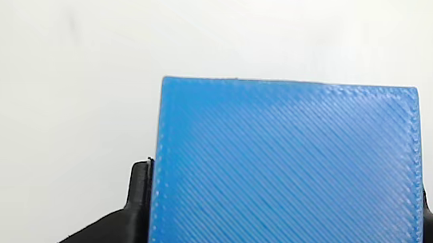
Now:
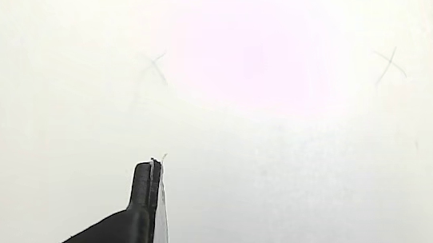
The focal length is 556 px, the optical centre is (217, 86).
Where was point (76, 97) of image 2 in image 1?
out of view
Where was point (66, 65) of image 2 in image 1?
out of view
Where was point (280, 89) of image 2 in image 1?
out of view
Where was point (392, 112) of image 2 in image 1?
out of view
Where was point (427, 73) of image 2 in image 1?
out of view
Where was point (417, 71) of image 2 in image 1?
out of view
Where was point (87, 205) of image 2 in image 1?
out of view
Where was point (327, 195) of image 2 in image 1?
out of view
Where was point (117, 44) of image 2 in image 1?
out of view
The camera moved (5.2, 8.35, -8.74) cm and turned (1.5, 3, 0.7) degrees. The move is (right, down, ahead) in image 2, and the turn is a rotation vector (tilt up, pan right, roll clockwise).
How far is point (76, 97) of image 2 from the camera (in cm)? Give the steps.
Same point in image 1: out of view, so can't triangulate
Depth ≈ 22.4 cm
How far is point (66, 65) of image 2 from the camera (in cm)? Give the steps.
Same point in image 1: out of view, so can't triangulate
Depth ≈ 22.9 cm
